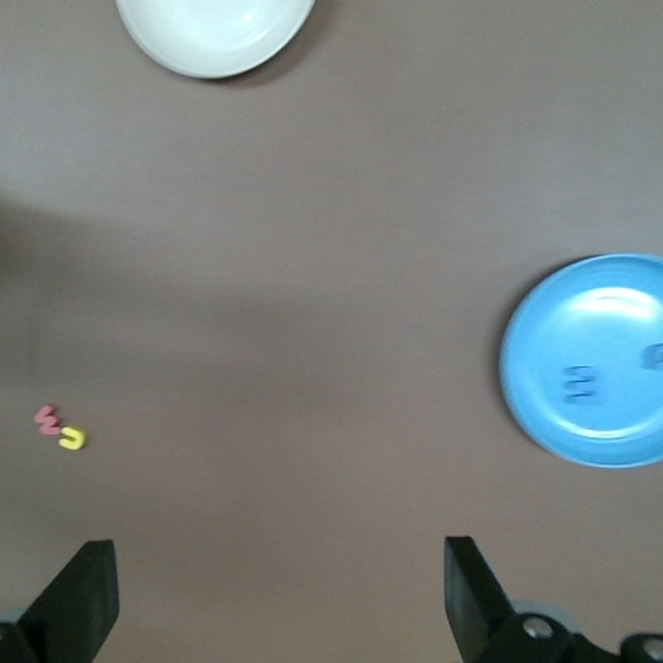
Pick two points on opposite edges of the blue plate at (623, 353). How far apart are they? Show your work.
Actual span: about 19.5 cm
Edge pixels: (621, 255), (621, 466)
Span in pixels = 466 - 255 = 211 px
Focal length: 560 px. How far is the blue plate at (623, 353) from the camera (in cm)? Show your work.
Distance = focal length * actual span / span in pixels = 560 * 19.5 / 211 = 51.8 cm
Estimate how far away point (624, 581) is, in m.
0.554
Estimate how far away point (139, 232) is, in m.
0.584
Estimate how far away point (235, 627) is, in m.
0.635
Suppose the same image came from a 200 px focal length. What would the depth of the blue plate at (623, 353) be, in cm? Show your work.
Distance = focal length * actual span / span in pixels = 200 * 19.5 / 211 = 18.5 cm
